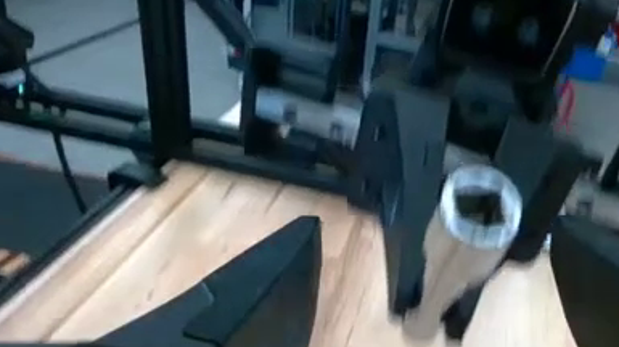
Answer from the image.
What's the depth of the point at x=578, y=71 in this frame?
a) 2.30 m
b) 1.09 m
a) 2.30 m
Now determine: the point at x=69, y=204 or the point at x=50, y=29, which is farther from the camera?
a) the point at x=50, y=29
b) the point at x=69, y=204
a) the point at x=50, y=29
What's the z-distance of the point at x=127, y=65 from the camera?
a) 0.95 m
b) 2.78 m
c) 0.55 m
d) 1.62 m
b) 2.78 m
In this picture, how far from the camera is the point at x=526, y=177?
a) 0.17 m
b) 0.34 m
a) 0.17 m
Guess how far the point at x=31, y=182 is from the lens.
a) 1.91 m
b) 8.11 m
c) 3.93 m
a) 1.91 m
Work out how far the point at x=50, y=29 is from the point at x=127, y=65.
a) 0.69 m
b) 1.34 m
a) 0.69 m
